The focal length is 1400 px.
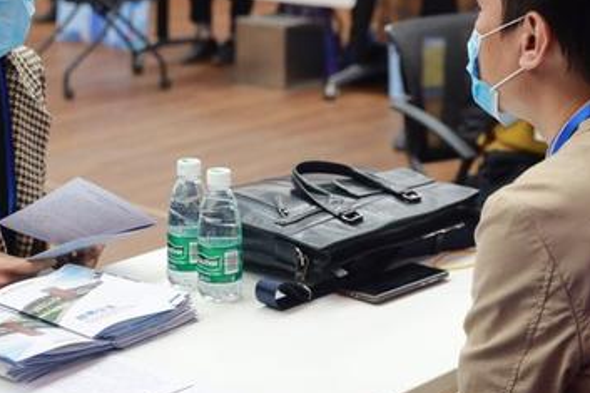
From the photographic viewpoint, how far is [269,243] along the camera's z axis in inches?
91.1

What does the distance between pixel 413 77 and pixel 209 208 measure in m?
1.69

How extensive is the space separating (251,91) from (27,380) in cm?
558

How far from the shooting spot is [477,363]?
64.7 inches

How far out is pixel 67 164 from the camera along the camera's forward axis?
19.5 ft

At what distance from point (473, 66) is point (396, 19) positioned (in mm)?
4235

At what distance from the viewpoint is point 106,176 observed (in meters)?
5.76

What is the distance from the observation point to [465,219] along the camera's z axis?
2.53m

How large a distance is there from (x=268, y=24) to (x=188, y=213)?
5241mm

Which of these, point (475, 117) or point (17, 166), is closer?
point (17, 166)

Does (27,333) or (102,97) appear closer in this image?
(27,333)

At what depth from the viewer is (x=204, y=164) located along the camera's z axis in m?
5.88

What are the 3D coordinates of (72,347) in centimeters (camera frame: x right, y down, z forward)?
(-31, 21, 198)

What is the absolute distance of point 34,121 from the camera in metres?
2.62

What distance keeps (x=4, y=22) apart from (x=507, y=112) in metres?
0.99

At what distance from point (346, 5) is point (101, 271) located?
16.5 ft

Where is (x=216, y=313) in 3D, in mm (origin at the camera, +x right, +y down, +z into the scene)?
(-124, 184, 2205)

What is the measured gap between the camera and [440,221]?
97.5 inches

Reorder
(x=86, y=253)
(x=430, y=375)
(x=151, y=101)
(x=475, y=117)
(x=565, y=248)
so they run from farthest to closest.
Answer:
(x=151, y=101) → (x=475, y=117) → (x=86, y=253) → (x=430, y=375) → (x=565, y=248)

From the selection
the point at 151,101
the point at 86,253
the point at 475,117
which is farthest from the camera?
the point at 151,101

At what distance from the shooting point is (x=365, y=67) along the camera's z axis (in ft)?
24.4

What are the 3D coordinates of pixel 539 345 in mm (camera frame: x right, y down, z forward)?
(275, 167, 1588)

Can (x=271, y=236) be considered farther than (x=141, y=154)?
No
